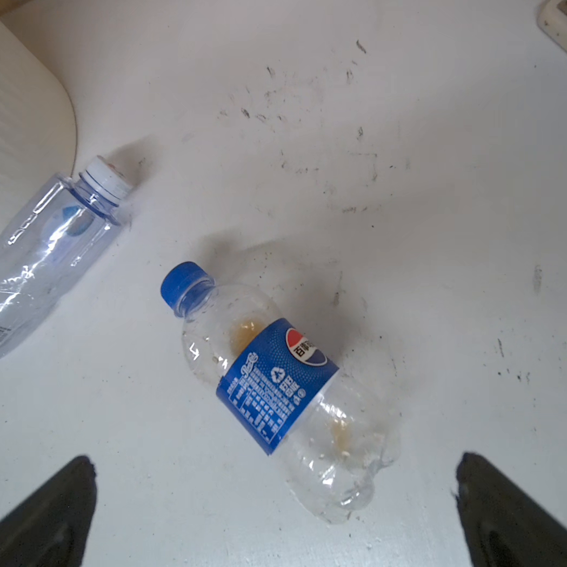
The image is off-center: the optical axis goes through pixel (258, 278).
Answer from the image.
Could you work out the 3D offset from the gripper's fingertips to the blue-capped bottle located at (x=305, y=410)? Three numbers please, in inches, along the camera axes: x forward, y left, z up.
(3.2, -0.6, -0.5)
